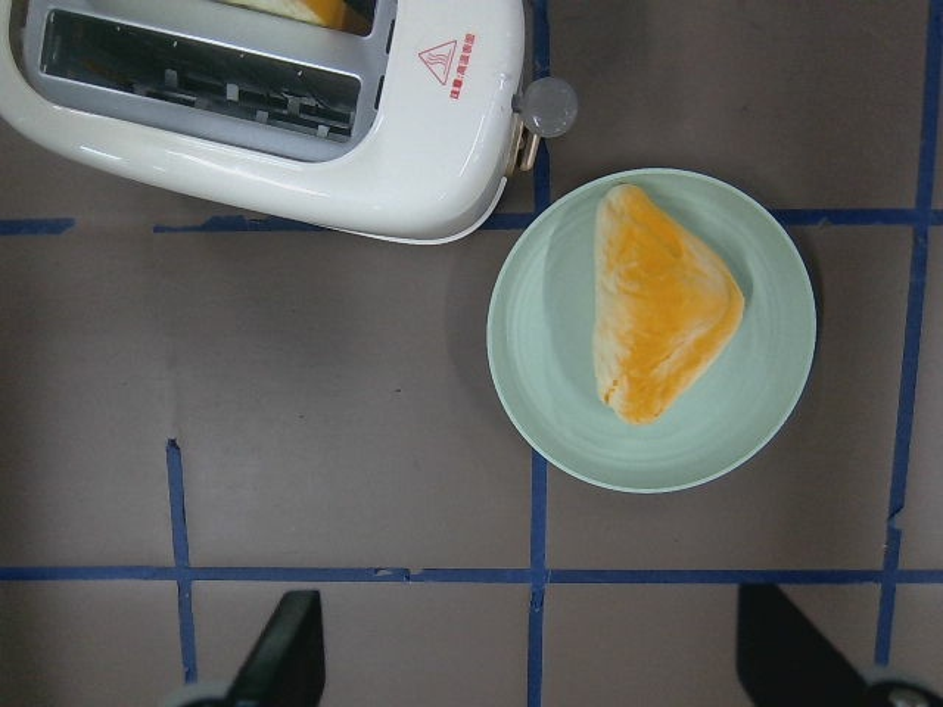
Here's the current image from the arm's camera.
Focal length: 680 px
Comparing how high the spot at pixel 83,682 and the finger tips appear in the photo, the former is lower.
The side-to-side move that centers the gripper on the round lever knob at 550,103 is 19 mm right.
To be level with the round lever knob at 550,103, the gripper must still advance 138 mm.
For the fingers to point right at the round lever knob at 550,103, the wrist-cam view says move up.
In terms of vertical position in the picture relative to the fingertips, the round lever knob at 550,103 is further up.
